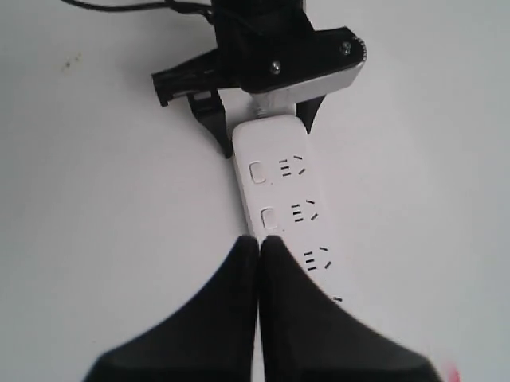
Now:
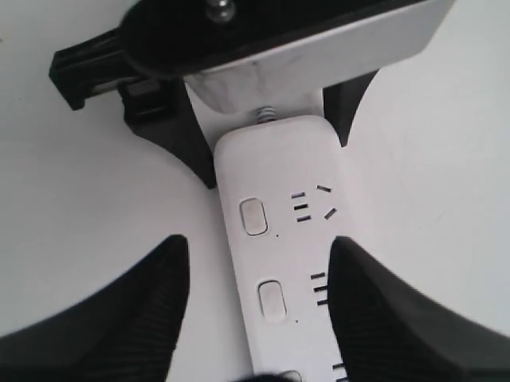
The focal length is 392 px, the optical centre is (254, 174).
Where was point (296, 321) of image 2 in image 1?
[283, 230]
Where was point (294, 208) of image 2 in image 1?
[281, 168]
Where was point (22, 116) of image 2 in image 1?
[98, 110]
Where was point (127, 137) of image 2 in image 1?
[171, 126]
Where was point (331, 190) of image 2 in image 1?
[302, 158]
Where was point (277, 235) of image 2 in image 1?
[271, 183]
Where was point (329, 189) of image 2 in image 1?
[301, 157]
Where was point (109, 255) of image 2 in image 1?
[163, 200]
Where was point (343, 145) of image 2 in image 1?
[308, 133]
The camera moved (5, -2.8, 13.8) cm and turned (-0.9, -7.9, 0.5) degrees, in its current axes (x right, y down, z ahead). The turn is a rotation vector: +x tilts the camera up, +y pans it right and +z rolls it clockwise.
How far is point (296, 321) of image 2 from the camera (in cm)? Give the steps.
Match in image 1: (283, 230)
Lens distortion: small
Without the rotation = (283, 230) rotated by (0.9, 7.9, -0.5) degrees = (339, 224)
Disparity in y = 224 - 321 = -97 px
Pixels from centre = 224 - 174 = 50 px
Depth = (focal length * move down - pixels from centre * move ahead) / disparity = (392 * (-2.8) - 50 * 13.8) / (-97) = (-1097.6 - 690) / (-97) = -1787.6 / (-97) = 18.4 cm
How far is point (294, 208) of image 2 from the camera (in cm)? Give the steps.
Match in image 1: (281, 168)
Lens distortion: small
Without the rotation = (281, 168) rotated by (0.9, 7.9, -0.5) degrees = (336, 161)
Disparity in y = 161 - 208 = -47 px
Pixels from centre = 161 - 174 = -13 px
Depth = (focal length * move down - pixels from centre * move ahead) / disparity = (392 * (-2.8) - (-13) * 13.8) / (-47) = (-1097.6 - (-179.4)) / (-47) = -918.2 / (-47) = 19.5 cm
